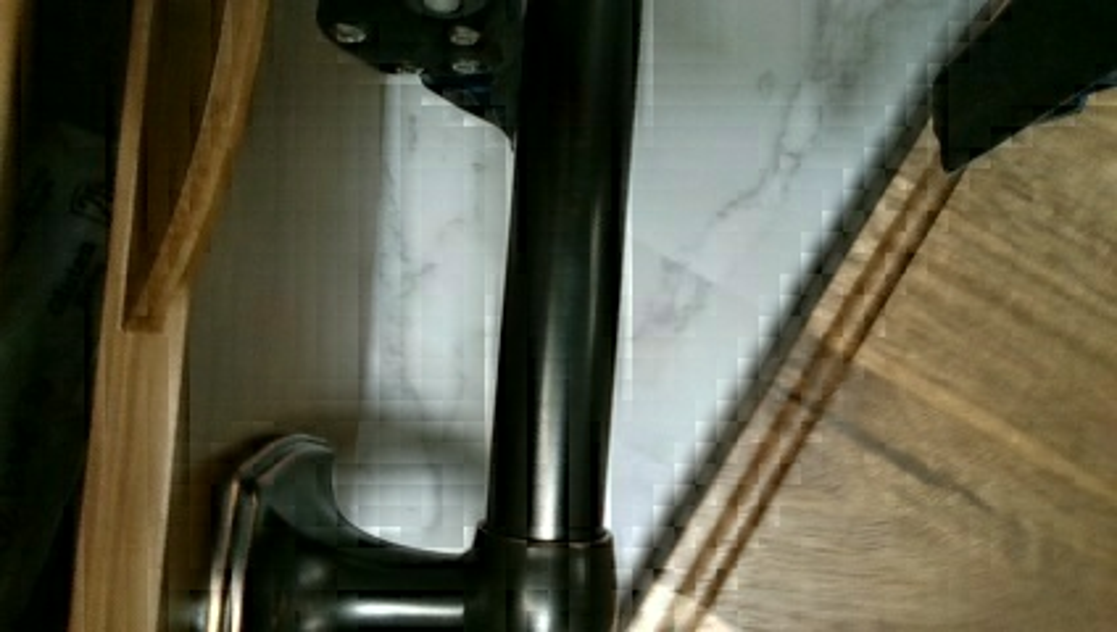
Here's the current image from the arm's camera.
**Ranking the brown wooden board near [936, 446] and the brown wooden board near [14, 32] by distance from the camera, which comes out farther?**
The brown wooden board near [936, 446].

